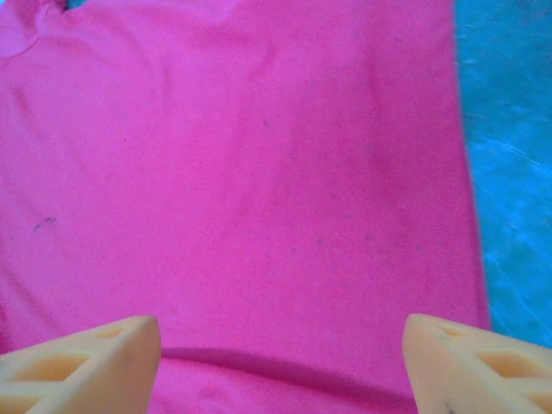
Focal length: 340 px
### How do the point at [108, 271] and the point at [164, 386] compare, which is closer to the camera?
The point at [164, 386].

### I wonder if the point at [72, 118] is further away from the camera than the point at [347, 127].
Yep.

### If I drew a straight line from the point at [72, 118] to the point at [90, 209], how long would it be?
4.2 in.

